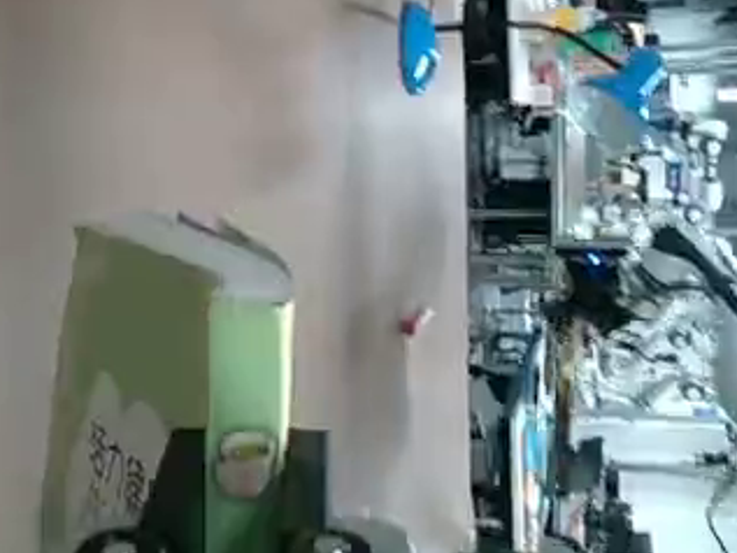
Depth reading at point (94, 358)? A rough figure will do. Reply in plain English. The picture puts point (94, 358) at a depth of 198 mm.
I need the actual distance from point (254, 266) to point (94, 358), not the on-screen one. A rough figure will do. Reply in plain English. From point (254, 266) to point (94, 358) it is 51 mm.
How far into the scene is point (270, 542), counting from the camera? A rough figure will do. Reply in plain English. The camera depth at point (270, 542) is 143 mm.
what depth is point (412, 398) at
A rough figure will do. Reply in plain English. The distance between the camera and point (412, 398) comes out to 1368 mm.
Does point (254, 266) lie beyond 370 mm of the camera? no
Which is farther away in this picture, point (280, 424) or point (22, 277)? Reply in plain English. From the camera's viewpoint, the farther of point (280, 424) and point (22, 277) is point (22, 277).
What's the distance from my viewpoint to point (138, 326)? A rough figure will do. Reply in plain English. By my estimate, point (138, 326) is 184 mm from the camera.
